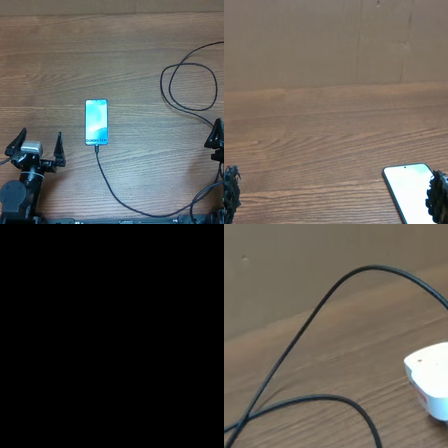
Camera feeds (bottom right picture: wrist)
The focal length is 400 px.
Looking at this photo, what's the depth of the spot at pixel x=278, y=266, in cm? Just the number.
60.5
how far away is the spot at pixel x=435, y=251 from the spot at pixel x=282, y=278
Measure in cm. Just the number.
25.3
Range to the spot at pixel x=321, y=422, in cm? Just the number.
39.9
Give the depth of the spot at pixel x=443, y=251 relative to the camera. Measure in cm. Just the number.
66.0
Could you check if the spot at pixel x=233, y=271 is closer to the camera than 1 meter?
Yes.
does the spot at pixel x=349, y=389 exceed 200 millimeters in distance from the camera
Yes.
